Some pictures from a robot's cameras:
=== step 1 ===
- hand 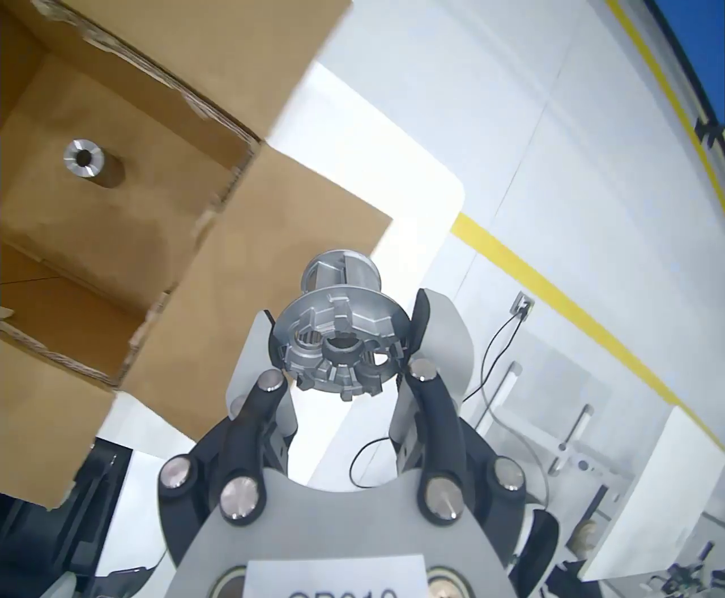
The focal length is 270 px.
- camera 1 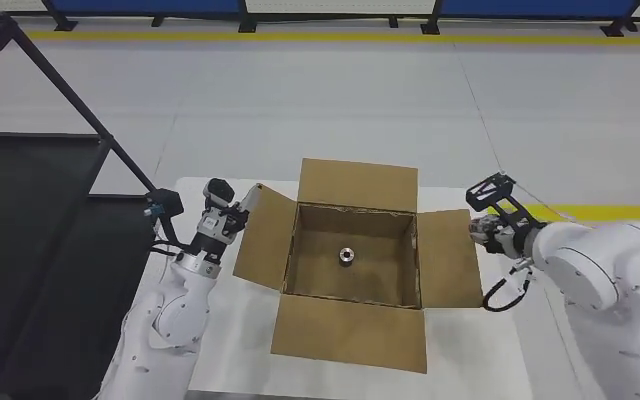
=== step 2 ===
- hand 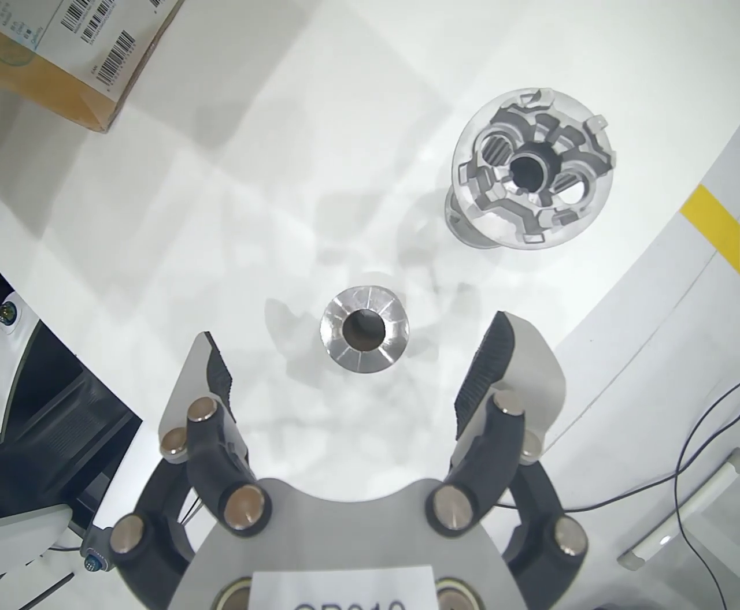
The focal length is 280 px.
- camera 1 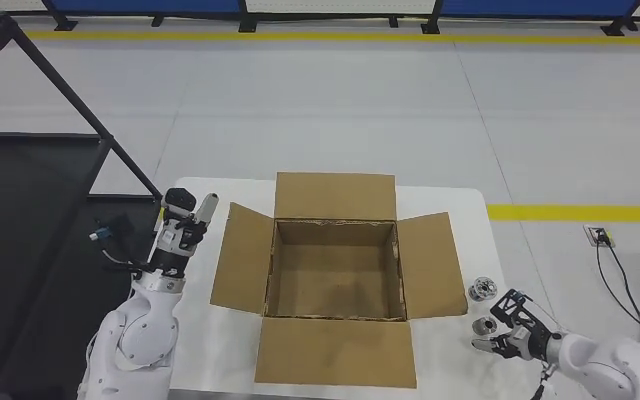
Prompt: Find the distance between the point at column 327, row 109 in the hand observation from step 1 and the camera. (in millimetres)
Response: 377 millimetres

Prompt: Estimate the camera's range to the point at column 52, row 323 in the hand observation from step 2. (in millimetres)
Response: 201 millimetres

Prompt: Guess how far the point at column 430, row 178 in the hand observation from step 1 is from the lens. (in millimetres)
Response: 442 millimetres

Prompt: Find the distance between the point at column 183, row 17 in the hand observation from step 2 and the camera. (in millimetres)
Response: 165 millimetres

